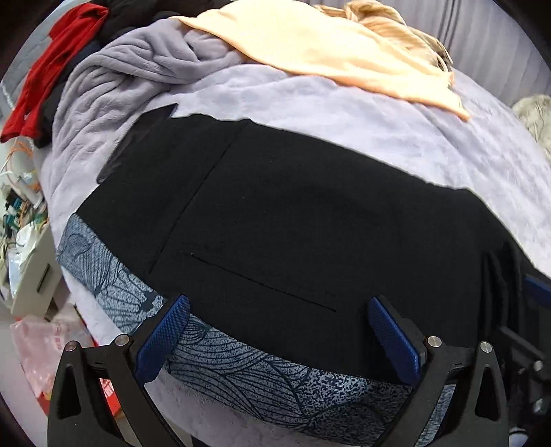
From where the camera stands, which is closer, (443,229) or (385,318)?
(385,318)

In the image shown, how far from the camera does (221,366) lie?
0.294 ft

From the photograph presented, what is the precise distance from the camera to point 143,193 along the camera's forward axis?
129 millimetres

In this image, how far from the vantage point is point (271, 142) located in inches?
5.99

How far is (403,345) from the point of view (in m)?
0.06

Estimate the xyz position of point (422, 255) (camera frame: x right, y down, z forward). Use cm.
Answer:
(9.4, 1.4, 11.3)

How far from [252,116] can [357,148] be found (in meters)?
0.12

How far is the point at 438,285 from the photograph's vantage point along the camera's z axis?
0.339 ft

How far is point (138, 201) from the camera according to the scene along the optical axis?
127mm

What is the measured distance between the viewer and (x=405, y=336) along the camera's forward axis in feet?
0.22

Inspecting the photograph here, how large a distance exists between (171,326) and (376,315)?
9.8cm

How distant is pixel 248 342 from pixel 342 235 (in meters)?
0.08

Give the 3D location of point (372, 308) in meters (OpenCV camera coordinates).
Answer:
(0.048, 0.038, 0.095)

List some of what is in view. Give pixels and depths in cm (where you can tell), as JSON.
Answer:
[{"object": "peach garment", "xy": [327, 51]}, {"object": "lavender plush blanket", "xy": [344, 120], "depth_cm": 21.2}, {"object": "blue-grey patterned cloth", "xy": [220, 358], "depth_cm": 9.1}]

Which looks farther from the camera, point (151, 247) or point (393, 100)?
point (393, 100)

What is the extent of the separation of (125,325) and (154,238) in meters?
0.06

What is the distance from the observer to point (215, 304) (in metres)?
0.10

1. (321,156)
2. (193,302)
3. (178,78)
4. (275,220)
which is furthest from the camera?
(178,78)
